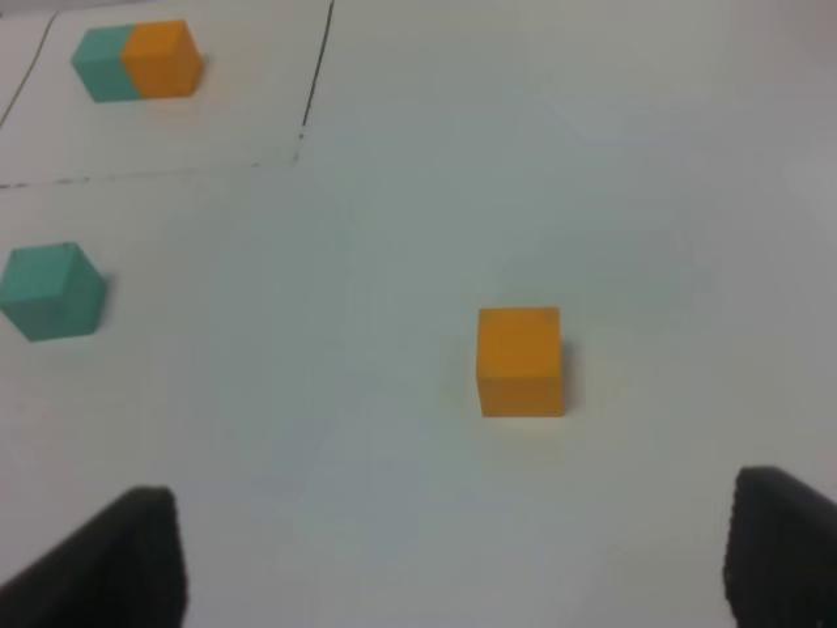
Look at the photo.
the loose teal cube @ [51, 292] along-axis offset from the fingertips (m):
0.323
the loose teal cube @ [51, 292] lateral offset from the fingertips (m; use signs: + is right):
-0.198
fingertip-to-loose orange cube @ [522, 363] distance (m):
0.264
